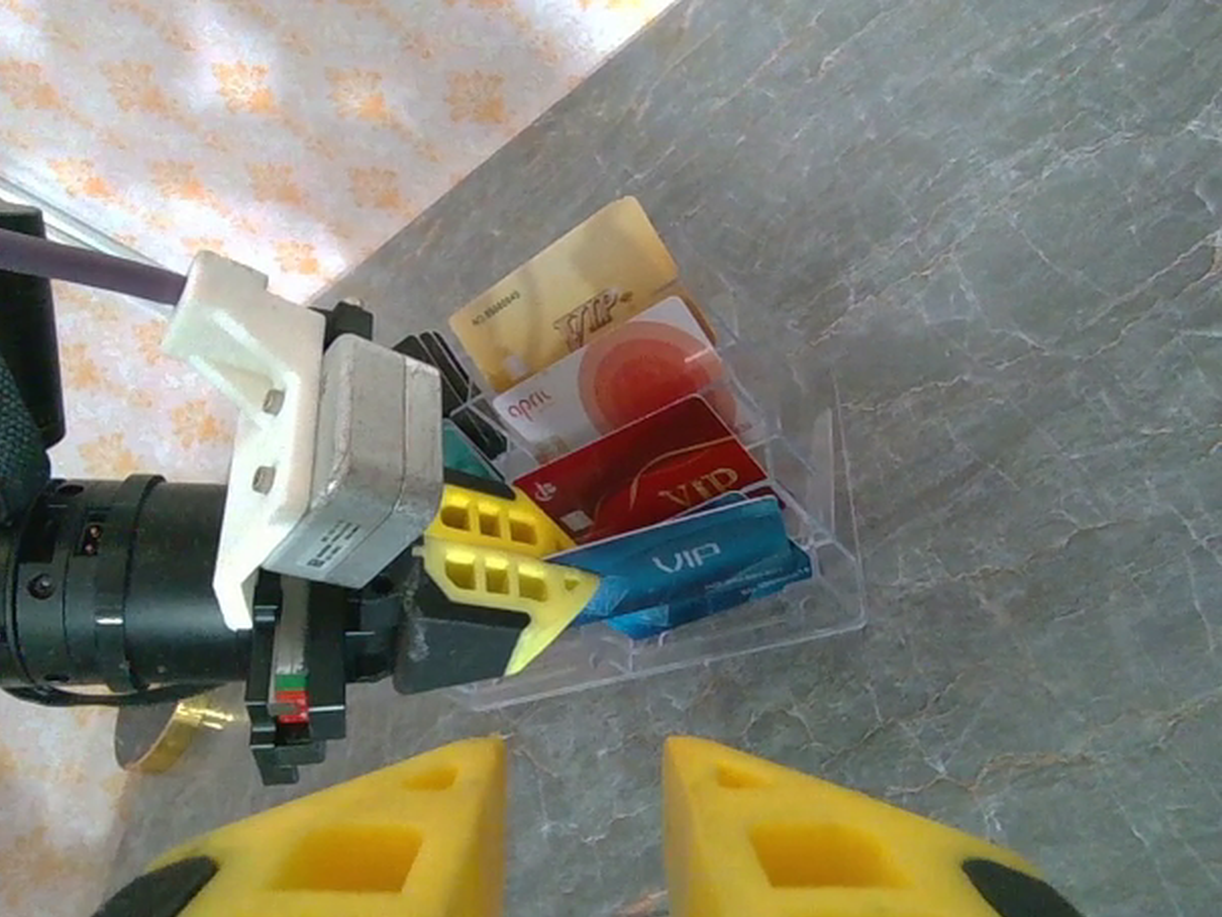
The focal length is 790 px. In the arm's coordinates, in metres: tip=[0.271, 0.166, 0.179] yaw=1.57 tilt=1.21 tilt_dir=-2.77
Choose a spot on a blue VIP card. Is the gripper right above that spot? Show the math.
Blue VIP card: at (677, 560)
Going straight down, the gripper lands at: (1065, 895)
Error right in the picture ≈ -0.068 m
Error up in the picture ≈ 0.098 m
Picture right, in the arm's axes = (cos(yaw), sin(yaw)) = (cos(1.57), sin(1.57)) = (0.001, 1.000)
Picture up, in the arm's axes = (-sin(yaw), cos(yaw)) = (-1.000, 0.001)
Move = error right * picture right + error up * picture up = -0.068 * (0.001, 1.000) + 0.098 * (-1.000, 0.001) = (-0.098, -0.068) m
Goal = tip + move = (0.271, 0.166) + (-0.098, -0.068) = (0.173, 0.098) m
Distance to move = sqrt((-0.098)^2 + (-0.068)^2) = 0.119 m
Lined up (within 0.02 m)? 0.119 >= 0.02, so no
